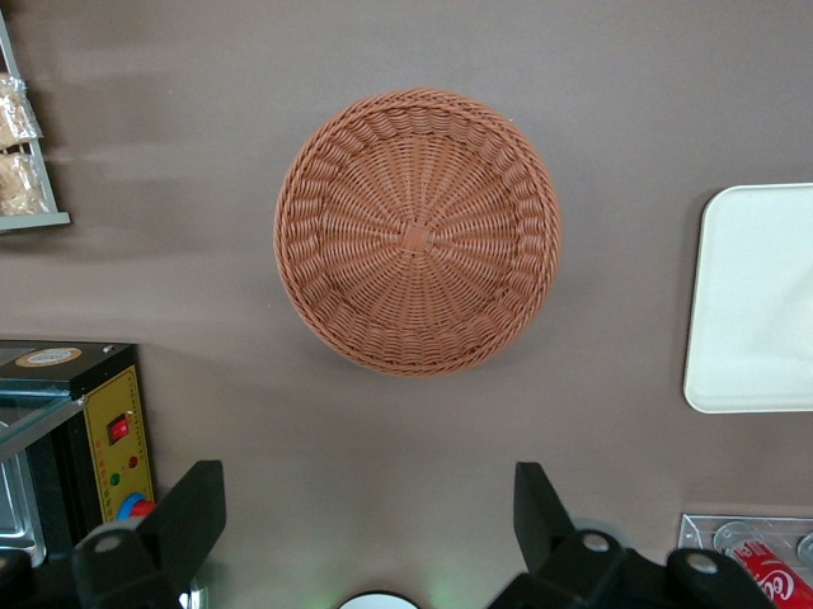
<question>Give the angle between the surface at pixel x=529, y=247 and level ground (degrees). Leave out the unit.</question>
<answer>56</answer>
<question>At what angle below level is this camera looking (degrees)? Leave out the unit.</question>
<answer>75</answer>
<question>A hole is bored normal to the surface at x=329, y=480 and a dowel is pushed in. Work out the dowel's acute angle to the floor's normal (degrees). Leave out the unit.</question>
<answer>0</answer>
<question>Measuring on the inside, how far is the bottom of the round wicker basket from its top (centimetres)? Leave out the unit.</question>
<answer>4.6</answer>
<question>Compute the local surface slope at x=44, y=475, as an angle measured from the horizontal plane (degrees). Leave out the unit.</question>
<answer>5</answer>
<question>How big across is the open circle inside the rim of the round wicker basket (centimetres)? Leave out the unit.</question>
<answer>27.3</answer>
